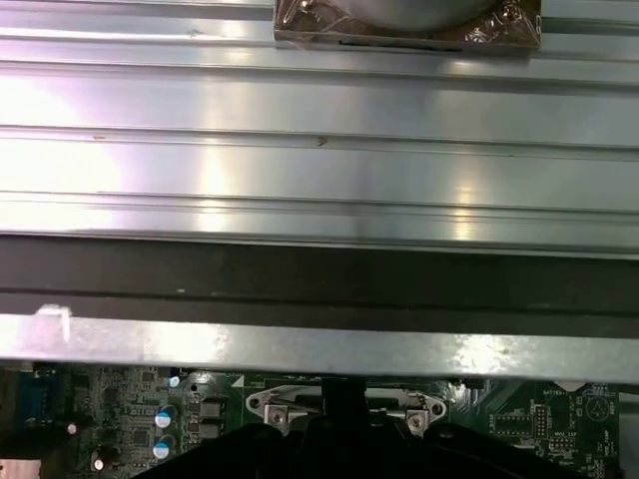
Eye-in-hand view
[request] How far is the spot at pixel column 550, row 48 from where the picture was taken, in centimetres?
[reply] About 24.1 centimetres
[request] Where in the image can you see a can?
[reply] No can in view, so I can't say.
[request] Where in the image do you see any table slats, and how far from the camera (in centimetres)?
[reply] column 319, row 100, 23.9 centimetres
